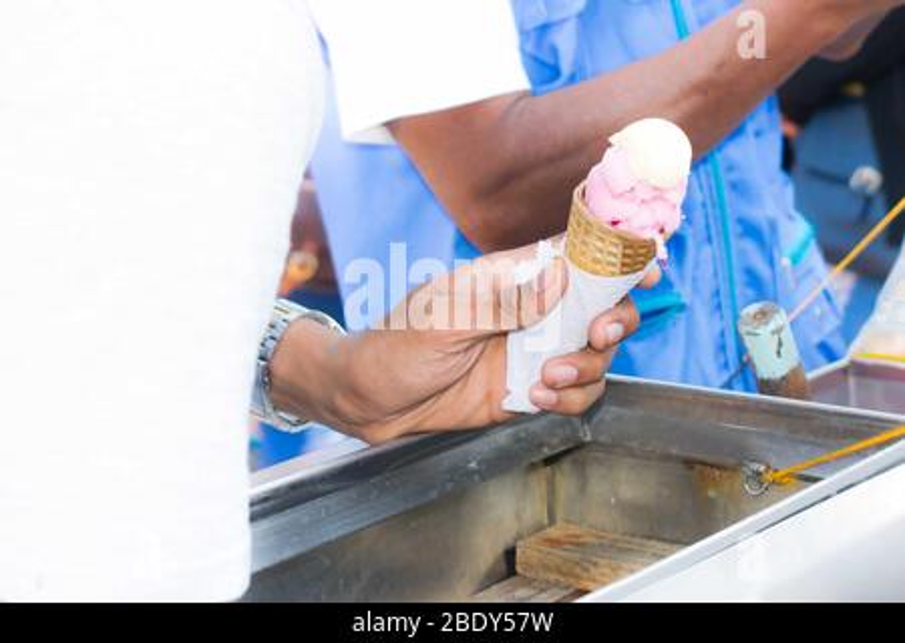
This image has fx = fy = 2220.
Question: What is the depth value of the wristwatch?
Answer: roughly 1.34 meters

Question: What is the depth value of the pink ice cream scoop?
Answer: roughly 1.12 meters

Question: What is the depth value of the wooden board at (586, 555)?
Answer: roughly 1.30 meters

